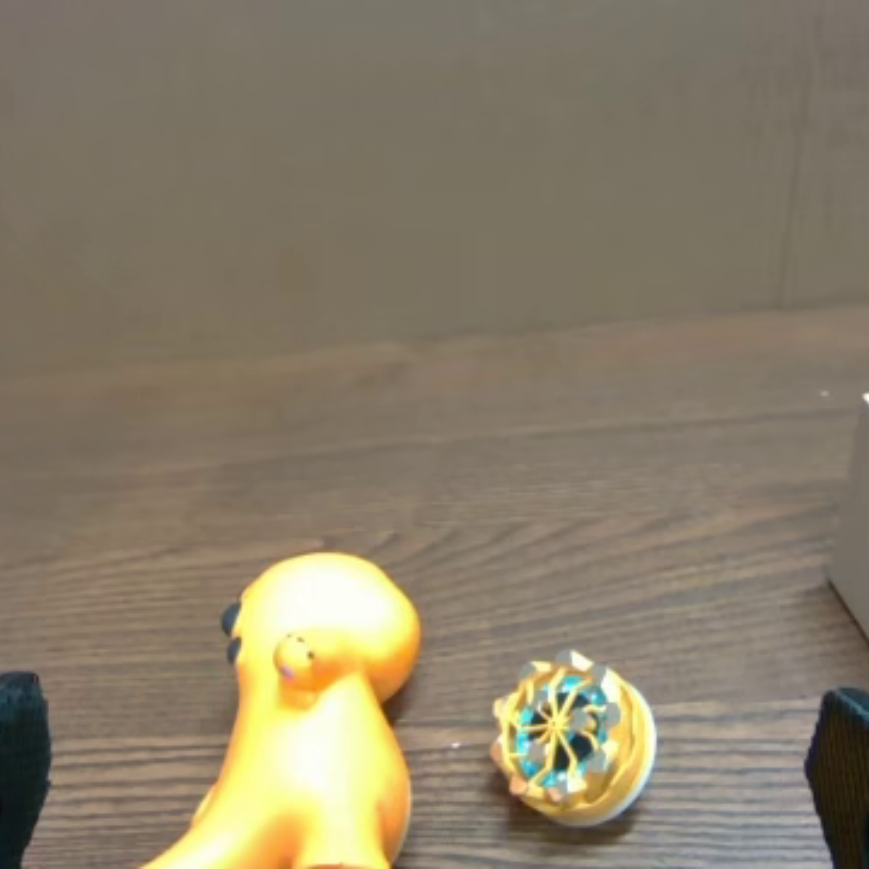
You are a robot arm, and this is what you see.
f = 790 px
Question: If I tell you to grab whichever is farther right in the image, which do you take, the orange dinosaur toy @ (305, 807) or the small round gold toy @ (573, 749)?
a) the orange dinosaur toy b) the small round gold toy
Answer: b

Question: Would the NumPy slice img[:, :img.shape[1] // 2] include the small round gold toy @ (573, 749)?
a) yes b) no
Answer: b

